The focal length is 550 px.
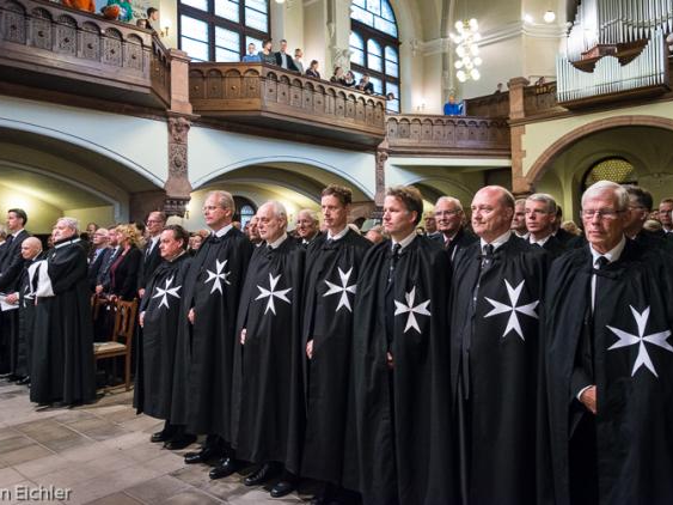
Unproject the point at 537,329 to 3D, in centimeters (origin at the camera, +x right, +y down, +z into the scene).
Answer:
(91, 35, 254)

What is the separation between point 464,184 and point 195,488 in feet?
47.7

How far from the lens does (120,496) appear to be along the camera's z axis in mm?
3181

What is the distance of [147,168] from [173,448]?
608cm

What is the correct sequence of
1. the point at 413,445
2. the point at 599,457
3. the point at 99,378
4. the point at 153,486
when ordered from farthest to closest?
the point at 99,378
the point at 153,486
the point at 413,445
the point at 599,457

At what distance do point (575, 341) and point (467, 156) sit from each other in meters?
12.6

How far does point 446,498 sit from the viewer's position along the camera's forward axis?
8.50ft

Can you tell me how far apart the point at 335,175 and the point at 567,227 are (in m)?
8.28

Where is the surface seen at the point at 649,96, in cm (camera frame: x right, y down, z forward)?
(678, -338, 1215)

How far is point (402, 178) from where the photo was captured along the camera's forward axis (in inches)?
552

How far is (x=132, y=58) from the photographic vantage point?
805cm

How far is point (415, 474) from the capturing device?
8.85ft

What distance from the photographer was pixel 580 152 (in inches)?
622

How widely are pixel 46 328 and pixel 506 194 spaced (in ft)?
14.0

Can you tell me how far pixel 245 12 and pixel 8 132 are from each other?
279 inches

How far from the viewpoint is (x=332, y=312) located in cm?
312

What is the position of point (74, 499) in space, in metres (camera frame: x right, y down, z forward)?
(-1.51, 1.43, 3.14)

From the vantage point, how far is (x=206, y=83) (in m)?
9.93

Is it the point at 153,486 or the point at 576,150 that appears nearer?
the point at 153,486

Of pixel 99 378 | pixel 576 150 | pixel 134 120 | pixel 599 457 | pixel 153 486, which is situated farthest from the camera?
pixel 576 150

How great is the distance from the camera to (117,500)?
10.2ft

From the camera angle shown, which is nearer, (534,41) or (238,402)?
(238,402)

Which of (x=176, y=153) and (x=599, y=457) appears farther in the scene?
(x=176, y=153)
